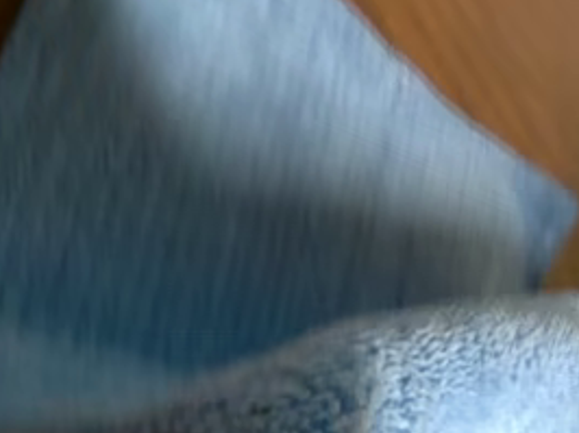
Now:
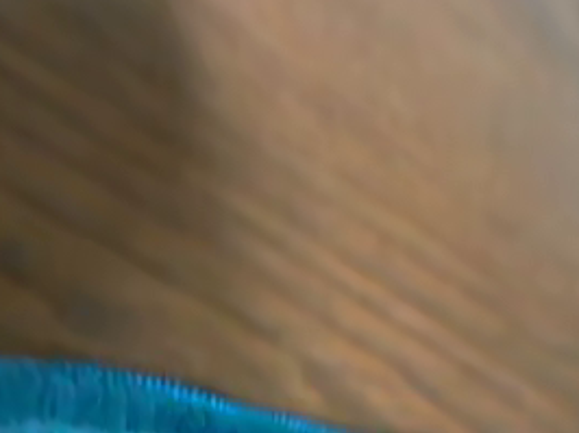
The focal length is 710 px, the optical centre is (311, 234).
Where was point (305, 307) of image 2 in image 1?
out of view
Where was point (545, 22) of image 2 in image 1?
out of view
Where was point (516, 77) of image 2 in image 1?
out of view
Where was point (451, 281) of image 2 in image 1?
out of view
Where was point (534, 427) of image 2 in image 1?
[495, 119]
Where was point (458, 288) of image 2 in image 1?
out of view
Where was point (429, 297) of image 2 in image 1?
out of view
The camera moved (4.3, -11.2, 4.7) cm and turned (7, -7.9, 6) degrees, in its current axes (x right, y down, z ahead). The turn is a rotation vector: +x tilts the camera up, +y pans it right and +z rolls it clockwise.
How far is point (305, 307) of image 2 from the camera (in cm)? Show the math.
Match in image 1: out of view, so can't triangulate
Depth ≈ 22.5 cm
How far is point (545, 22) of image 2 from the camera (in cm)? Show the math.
Match in image 1: out of view, so can't triangulate
Depth ≈ 36.0 cm
